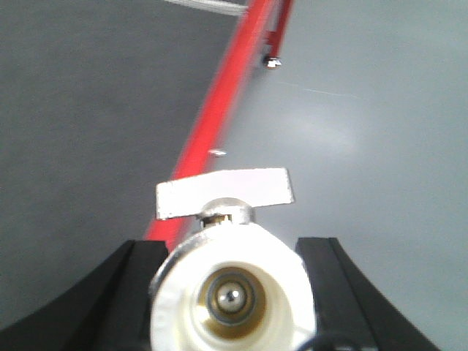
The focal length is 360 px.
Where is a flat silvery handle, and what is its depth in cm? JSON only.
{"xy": [224, 193], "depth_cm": 12.7}
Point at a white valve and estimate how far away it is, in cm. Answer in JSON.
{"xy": [232, 293], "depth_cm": 10.2}
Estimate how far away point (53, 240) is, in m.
0.455
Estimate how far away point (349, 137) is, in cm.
151.0
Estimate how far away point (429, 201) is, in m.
1.402
